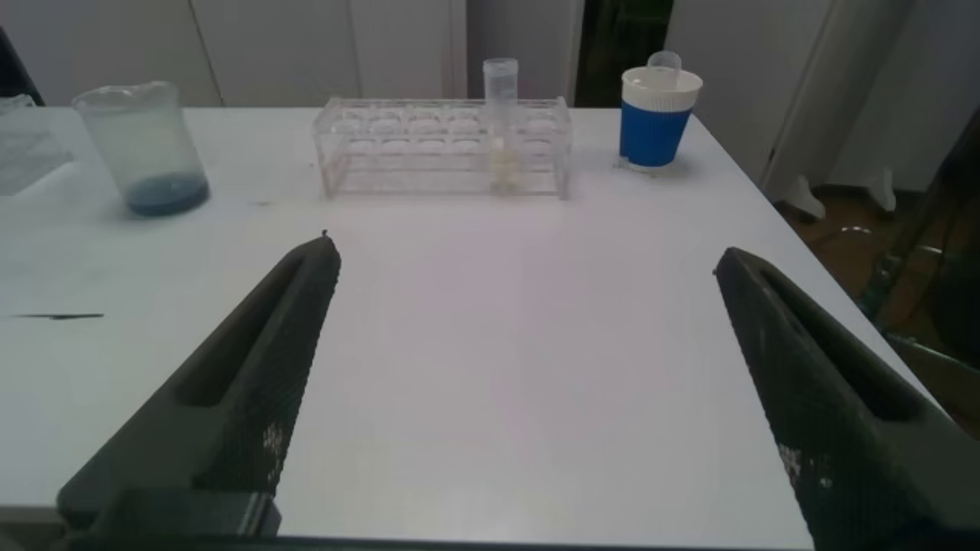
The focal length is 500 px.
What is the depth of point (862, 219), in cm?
169.4
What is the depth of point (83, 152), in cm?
57.5
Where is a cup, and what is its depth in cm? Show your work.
Location: (662, 89)
Endpoints: (659, 166), (663, 53)
Apparent span = sqrt((663 - 659)**2 + (166 - 53)**2) = 113 px
Physical span ~ 11.3 cm
Distance = focal length * physical span / apparent span = 500 * 11.3 / 113 = 50.0 cm
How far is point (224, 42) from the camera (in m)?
1.307
